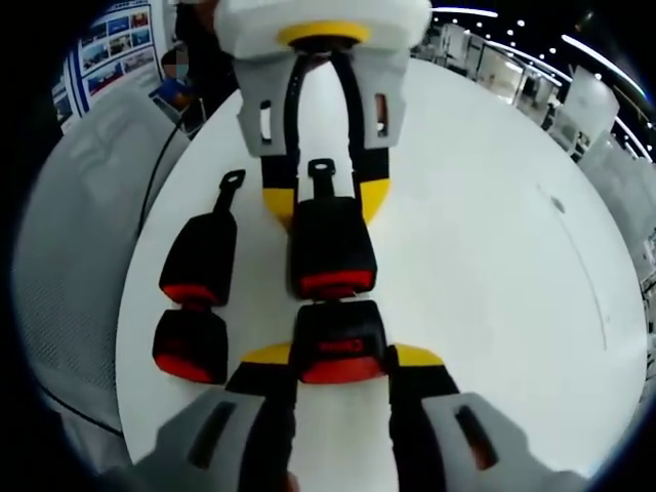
The spot at pixel x=499, y=310 vs the spot at pixel x=179, y=211, which is nearer the lens? The spot at pixel x=499, y=310
what depth is the spot at pixel x=202, y=136 at 295 millimeters
is the spot at pixel x=421, y=128 nearer to camera compared to the spot at pixel x=322, y=161 No
